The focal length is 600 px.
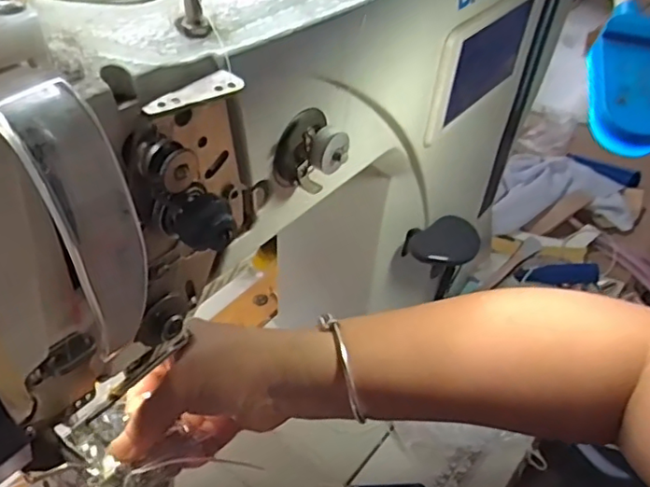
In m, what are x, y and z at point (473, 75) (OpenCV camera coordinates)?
(0.100, -0.113, 0.405)

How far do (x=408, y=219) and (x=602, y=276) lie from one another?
0.361 m

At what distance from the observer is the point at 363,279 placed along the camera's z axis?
0.504 metres

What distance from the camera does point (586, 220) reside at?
0.794 m

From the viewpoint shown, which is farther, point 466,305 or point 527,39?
point 527,39

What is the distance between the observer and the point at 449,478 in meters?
0.525

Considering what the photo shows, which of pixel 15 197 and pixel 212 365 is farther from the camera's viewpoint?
pixel 212 365

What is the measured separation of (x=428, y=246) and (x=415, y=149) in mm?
92

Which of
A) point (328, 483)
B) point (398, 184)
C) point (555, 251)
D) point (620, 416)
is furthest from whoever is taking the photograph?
point (555, 251)

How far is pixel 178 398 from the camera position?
0.310 m

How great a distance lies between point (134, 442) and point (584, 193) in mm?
684

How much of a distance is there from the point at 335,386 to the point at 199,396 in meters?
0.071

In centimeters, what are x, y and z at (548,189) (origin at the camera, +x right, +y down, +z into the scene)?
(30.3, -7.2, 81.0)

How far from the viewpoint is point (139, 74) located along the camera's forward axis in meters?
0.211

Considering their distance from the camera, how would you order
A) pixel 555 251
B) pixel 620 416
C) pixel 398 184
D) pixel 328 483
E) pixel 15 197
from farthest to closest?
pixel 555 251 → pixel 328 483 → pixel 398 184 → pixel 620 416 → pixel 15 197

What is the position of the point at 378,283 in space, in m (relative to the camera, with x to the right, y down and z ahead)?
(0.046, 0.034, 0.514)

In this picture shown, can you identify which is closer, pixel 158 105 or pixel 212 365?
pixel 158 105

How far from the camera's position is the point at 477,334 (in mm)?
318

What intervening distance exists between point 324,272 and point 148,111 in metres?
0.334

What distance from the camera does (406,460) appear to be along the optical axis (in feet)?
1.776

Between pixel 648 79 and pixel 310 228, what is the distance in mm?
311

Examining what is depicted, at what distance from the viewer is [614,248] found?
29.24 inches

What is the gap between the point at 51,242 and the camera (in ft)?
0.682
